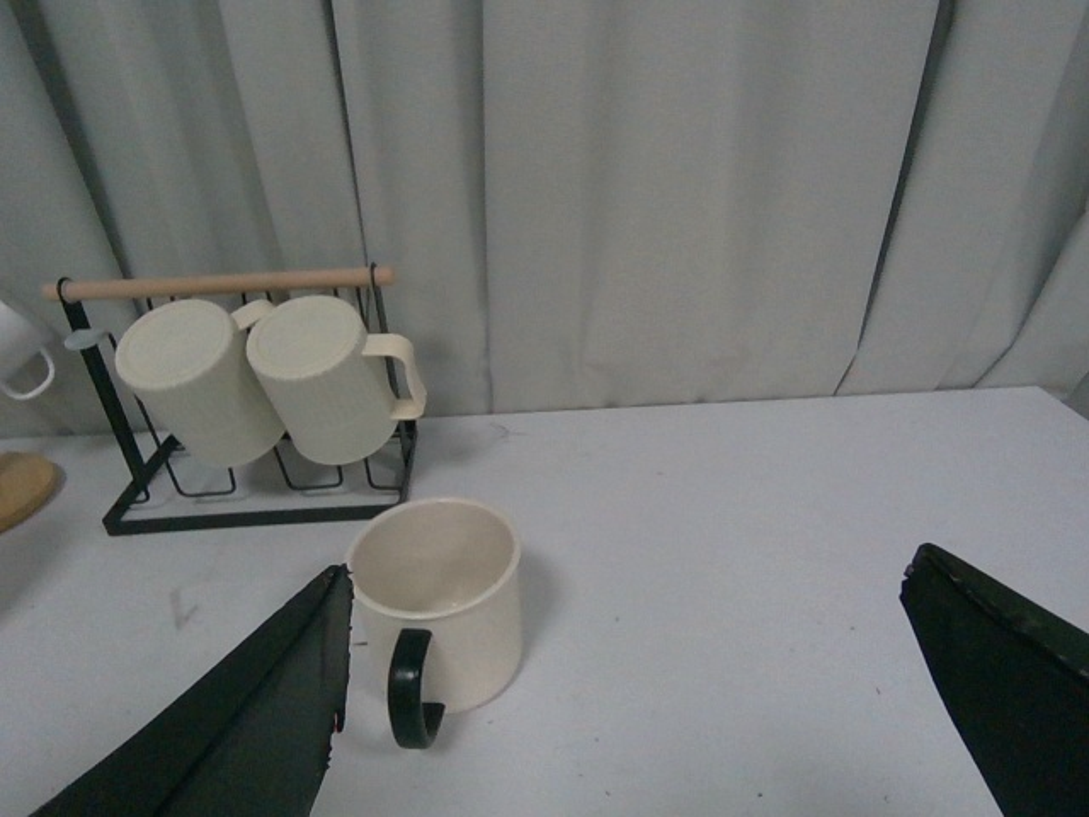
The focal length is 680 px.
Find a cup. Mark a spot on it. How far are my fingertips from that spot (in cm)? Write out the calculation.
Where the fingertips would meet: at (599, 568), depth ≈ 10.0 cm
Cup: at (433, 565), depth ≈ 42.7 cm
Ahead = object depth − fingertip depth = 42.7 − 10.0 = 32.7 cm
Right of the fingertips ≈ -7.9 cm
Down from the fingertips ≈ 7.2 cm
Straight-line distance = √(ahead² + right² + down²) = √(32.7² + (-7.9)² + 7.2²) = 34.4 cm
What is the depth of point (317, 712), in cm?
8.6
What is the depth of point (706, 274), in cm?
56.5
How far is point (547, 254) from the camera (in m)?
0.543
